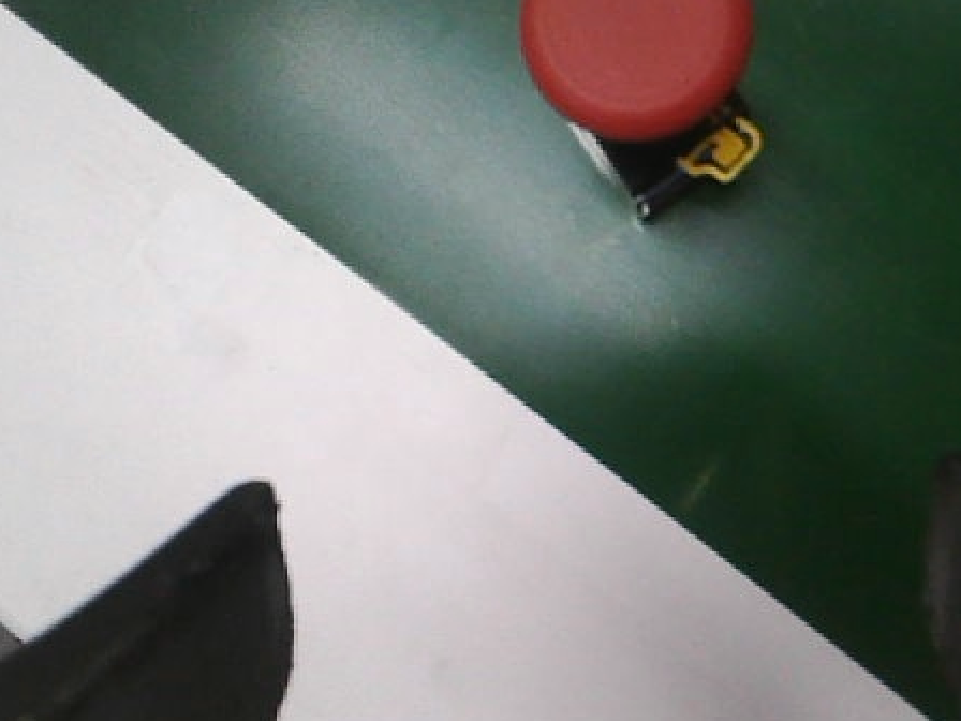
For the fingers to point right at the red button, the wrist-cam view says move up.
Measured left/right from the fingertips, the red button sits 0.3 cm to the right.
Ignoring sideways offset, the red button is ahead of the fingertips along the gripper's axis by 6.1 cm.
